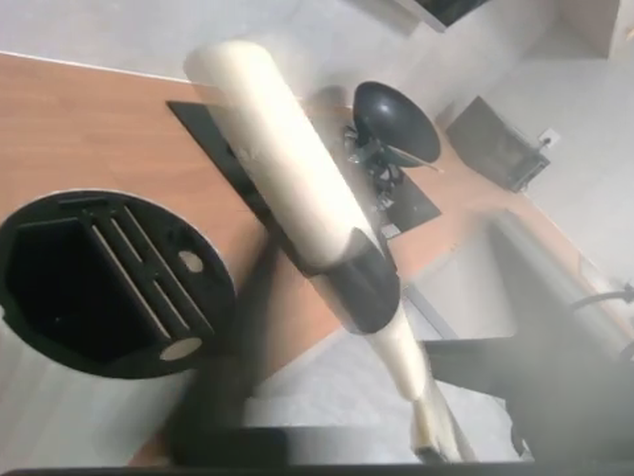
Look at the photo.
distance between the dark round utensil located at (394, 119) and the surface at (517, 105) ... 77 cm
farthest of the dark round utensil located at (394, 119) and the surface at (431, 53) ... the surface at (431, 53)
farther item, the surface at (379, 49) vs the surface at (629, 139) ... the surface at (629, 139)
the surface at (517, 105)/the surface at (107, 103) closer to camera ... the surface at (107, 103)
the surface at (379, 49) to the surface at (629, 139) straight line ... 96 cm
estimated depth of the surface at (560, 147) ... 152 cm
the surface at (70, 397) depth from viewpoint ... 22 cm
